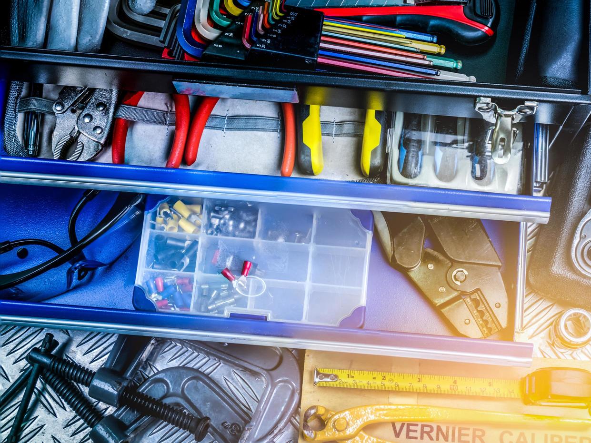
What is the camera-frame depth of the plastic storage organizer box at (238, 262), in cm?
60.3
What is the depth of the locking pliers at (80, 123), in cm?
60.0
